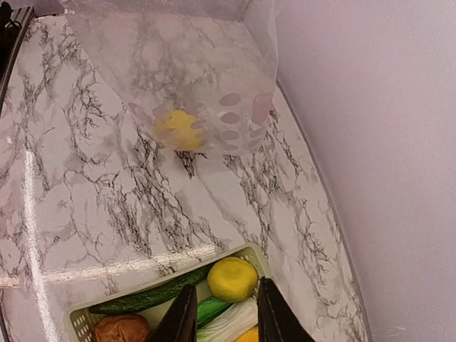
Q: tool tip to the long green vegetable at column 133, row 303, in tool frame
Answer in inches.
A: Left: 5.1in, down: 8.7in, forward: 5.1in
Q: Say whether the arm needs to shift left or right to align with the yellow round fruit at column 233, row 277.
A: Right
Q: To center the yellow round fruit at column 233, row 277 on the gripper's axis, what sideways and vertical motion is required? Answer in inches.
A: Right: 0.6in, down: 7.6in
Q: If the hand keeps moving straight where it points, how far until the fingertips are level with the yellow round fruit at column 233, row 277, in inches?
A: 6.5in
